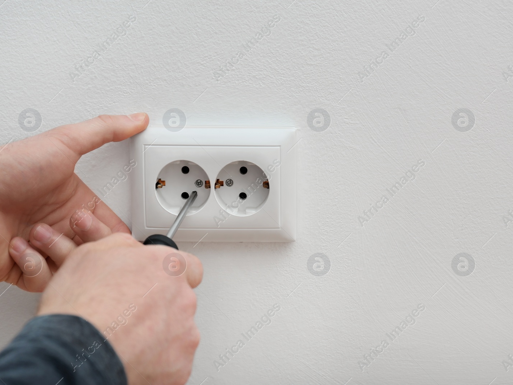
Measure the width of the socket outlet hole near 242,188 from the image. Reply in plain English.
The estimated width of the socket outlet hole near 242,188 is 4.0 cm.
Any idea how wide the metal screwdriver shaft near 173,227 is? Reply in plain English.
Width-wise, the metal screwdriver shaft near 173,227 comes in at 0.4 cm.
Give me the direct distance from the metal screwdriver shaft near 173,227 to the round socket recess near 181,186. Reply in plain English.
The metal screwdriver shaft near 173,227 and the round socket recess near 181,186 sit about 3.7 cm from each other.
Next, the distance between the socket outlet hole near 242,188 and the white socket faceplate near 214,164. Reply in plain English.
Between the socket outlet hole near 242,188 and the white socket faceplate near 214,164, the distance is 2.9 cm.
How far away does the socket outlet hole near 242,188 sit from the point where this was shot? Reply in plain English.
Measured from the camera, the socket outlet hole near 242,188 is 32.3 cm away.
Would the round socket recess near 181,186 make it through a 7 cm-wide passage?
Yes.
longest dimension the white socket faceplate
Reply in plain English.
The real-world length of the white socket faceplate comes to approximately 11.5 cm.
